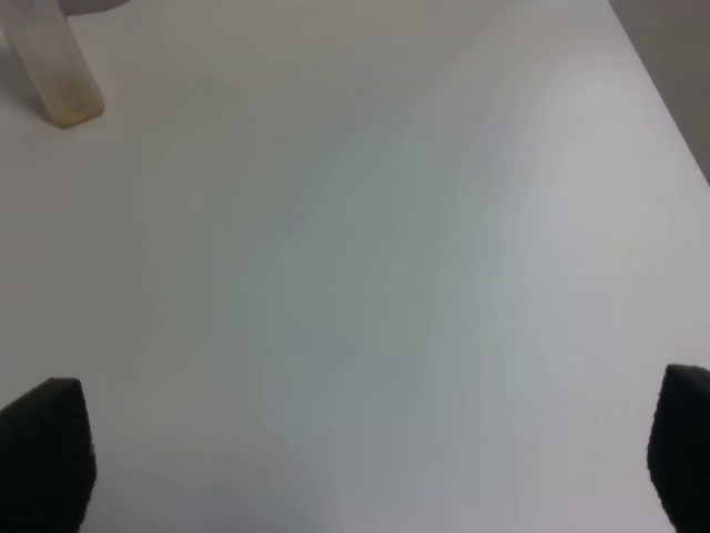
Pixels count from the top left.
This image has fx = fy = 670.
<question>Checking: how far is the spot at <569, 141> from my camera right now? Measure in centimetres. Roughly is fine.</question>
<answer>56</answer>
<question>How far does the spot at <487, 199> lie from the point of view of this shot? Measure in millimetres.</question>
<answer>517</answer>
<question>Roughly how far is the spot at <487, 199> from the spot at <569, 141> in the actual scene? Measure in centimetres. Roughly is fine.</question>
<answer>10</answer>
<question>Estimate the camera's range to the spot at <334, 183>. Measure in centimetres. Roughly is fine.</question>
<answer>53</answer>
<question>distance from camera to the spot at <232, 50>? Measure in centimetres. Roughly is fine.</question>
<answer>63</answer>
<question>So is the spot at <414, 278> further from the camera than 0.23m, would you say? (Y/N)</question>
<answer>Y</answer>
